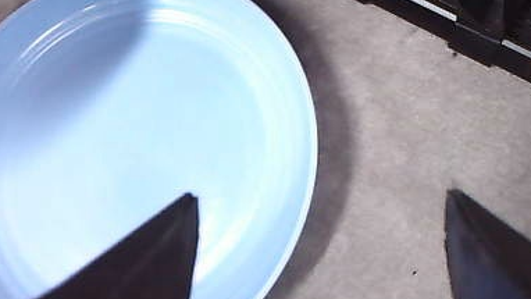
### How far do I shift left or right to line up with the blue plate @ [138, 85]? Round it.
For the blue plate: 4in left.

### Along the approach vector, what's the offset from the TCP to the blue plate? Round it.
About 8in, forward only.

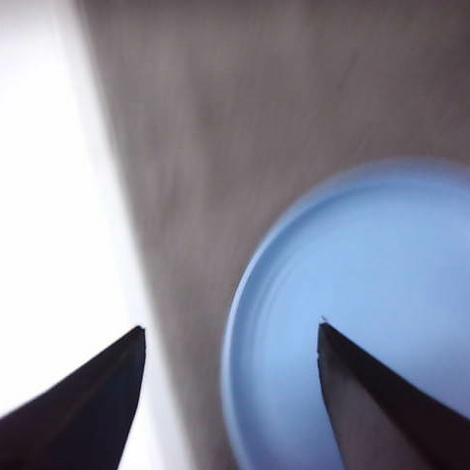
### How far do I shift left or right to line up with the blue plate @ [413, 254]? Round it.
For the blue plate: 4in right.

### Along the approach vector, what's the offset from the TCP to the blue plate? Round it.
About 5in, forward only.

